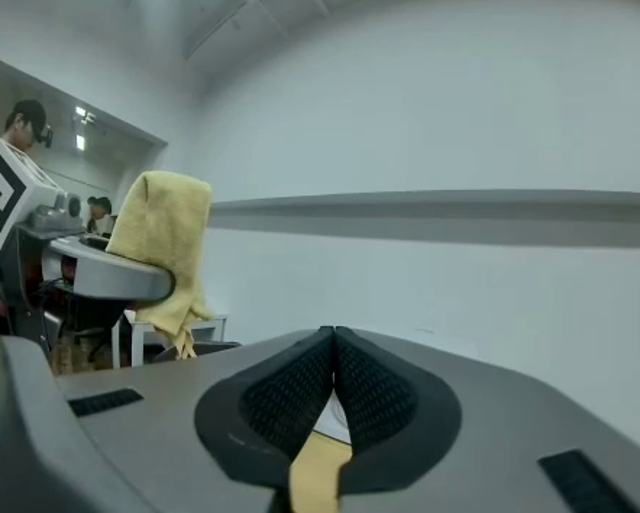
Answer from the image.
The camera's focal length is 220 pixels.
How far back from the lens is the surface at [459, 241], in inches? Digits only.
28.6

What is the distance between the camera and the surface at [416, 183], in inches? Digits only.
27.0

Which is closer to where the photo was taken from, the cloth at [165, 247] or the surface at [500, 142]?
cloth at [165, 247]

camera to the surface at [338, 128] distance pls
Measure in inches. Digits only.
35.2

Which one is farther, camera-wise: the surface at [320, 86] or the surface at [284, 42]?
surface at [284, 42]

